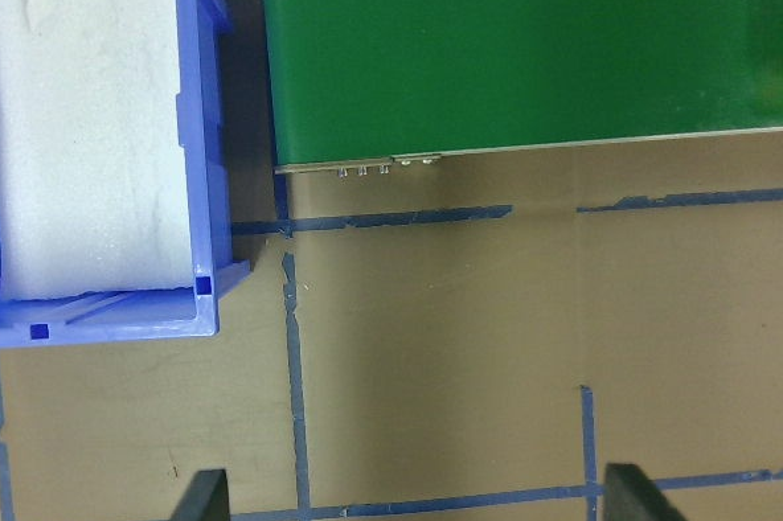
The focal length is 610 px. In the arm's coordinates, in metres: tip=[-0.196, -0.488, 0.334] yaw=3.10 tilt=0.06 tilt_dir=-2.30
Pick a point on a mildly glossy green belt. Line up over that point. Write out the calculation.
Mildly glossy green belt: pixel (429, 48)
Spot straight below the gripper: (363, 307)
Gap right in the picture ≈ 0.045 m
Gap up in the picture ≈ 0.186 m
Picture right, in the arm's axes = (cos(yaw), sin(yaw)) = (cos(3.10), sin(3.10)) = (-0.999, 0.042)
Picture up, in the arm's axes = (-sin(yaw), cos(yaw)) = (-0.042, -0.999)
Move = gap right × picture right + gap up × picture up = 0.045 × (-0.999, 0.042) + 0.186 × (-0.042, -0.999) = (-0.053, -0.184) m
Target = tip + move = (-0.196, -0.488) + (-0.053, -0.184) = (-0.249, -0.672) m
Distance to move = √((-0.053)² + (-0.184)²) = 0.191 m
Lined up to begin with (within 0.02 m)? 0.191 ≥ 0.02, so no
